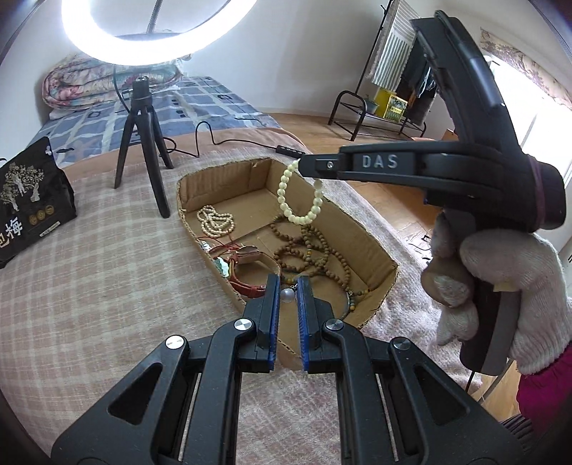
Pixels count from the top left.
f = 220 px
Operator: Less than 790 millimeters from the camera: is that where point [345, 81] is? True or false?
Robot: False
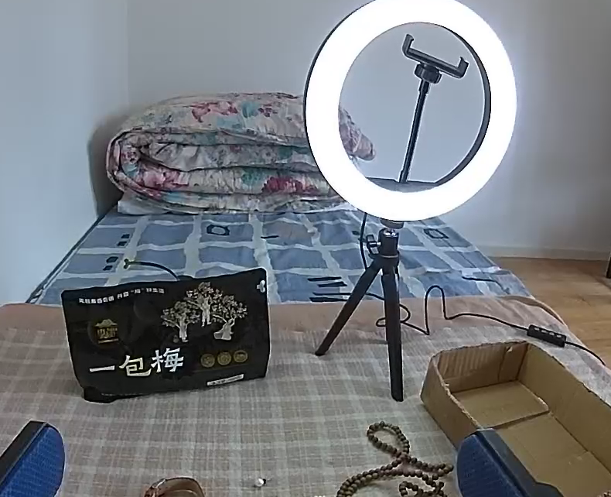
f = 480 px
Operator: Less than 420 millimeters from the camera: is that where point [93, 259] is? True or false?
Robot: False
